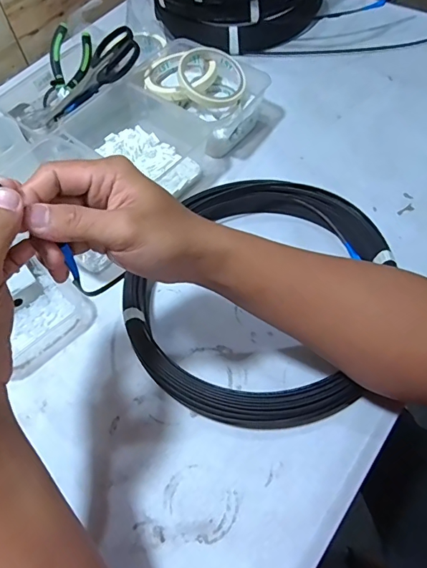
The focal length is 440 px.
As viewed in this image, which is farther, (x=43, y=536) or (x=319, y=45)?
(x=319, y=45)

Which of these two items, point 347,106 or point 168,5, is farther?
point 168,5

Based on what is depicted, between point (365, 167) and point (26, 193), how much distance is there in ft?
1.474

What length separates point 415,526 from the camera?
1.937 feet

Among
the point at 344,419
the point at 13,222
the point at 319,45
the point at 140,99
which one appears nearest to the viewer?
the point at 13,222

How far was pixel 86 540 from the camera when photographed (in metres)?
0.279

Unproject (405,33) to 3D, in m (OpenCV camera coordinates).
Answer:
(0.307, -0.399, 0.702)

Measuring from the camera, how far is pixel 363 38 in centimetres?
70.6

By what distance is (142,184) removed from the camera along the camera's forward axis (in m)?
0.292

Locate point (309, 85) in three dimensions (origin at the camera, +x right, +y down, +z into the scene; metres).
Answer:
(0.142, -0.295, 0.654)

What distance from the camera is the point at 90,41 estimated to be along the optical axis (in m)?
0.634

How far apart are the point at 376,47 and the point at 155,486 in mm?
695

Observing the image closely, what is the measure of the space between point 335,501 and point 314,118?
491 mm

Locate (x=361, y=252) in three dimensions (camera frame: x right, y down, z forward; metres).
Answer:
(0.162, -0.035, 0.484)

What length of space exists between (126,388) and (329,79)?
20.82 inches

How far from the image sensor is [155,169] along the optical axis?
579 mm

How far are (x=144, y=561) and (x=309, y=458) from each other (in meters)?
0.162

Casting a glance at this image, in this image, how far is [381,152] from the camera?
585 mm

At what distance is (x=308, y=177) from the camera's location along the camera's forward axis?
0.576 meters

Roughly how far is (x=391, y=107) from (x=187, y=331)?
17.45 inches

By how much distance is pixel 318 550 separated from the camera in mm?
355

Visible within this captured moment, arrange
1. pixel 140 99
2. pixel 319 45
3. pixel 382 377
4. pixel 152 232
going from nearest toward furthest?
1. pixel 152 232
2. pixel 382 377
3. pixel 140 99
4. pixel 319 45
